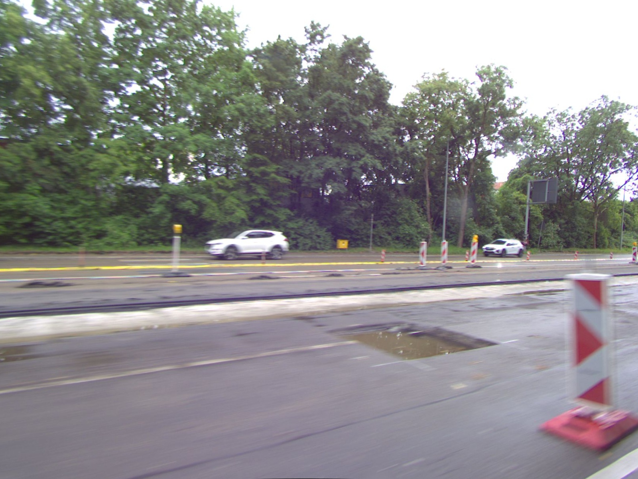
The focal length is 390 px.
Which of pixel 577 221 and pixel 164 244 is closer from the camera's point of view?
pixel 164 244

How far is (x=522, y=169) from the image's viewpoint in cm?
4917

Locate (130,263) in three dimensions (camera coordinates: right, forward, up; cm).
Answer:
(-789, 1615, -96)

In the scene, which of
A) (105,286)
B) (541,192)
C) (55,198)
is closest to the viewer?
(105,286)

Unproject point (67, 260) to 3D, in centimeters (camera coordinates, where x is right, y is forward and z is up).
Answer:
(-1066, 1632, -87)

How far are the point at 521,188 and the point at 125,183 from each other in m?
44.7

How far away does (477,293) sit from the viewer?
36.9ft

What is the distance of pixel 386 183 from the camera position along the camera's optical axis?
41636 millimetres

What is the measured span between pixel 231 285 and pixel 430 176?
1295 inches

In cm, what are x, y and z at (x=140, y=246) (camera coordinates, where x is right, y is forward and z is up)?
(-994, 2162, -41)

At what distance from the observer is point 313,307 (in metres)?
8.64

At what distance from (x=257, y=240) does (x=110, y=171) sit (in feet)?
32.4

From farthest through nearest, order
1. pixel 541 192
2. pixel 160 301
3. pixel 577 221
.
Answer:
1. pixel 577 221
2. pixel 541 192
3. pixel 160 301

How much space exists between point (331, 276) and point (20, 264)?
11.4m

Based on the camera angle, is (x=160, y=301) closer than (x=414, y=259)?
Yes

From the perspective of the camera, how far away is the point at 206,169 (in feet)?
93.8

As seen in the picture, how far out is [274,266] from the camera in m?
16.3

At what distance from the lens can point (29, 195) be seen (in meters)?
19.3

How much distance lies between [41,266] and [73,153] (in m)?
10.4

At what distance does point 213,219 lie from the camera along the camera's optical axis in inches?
1013

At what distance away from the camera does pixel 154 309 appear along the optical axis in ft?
24.8

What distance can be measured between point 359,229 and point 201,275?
69.8 ft
